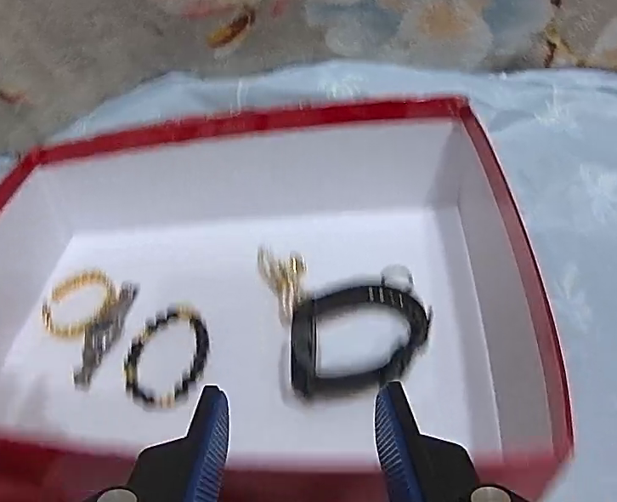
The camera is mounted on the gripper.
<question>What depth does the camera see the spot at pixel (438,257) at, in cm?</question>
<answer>about 34 centimeters</answer>
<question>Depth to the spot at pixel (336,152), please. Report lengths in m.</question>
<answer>about 0.35 meters</answer>
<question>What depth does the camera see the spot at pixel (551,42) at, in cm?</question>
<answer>about 43 centimeters</answer>
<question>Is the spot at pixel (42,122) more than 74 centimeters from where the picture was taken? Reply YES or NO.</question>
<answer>NO</answer>
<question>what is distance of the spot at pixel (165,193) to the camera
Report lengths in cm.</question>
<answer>about 39 centimeters</answer>
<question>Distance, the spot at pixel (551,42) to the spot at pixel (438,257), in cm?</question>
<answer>about 26 centimeters</answer>
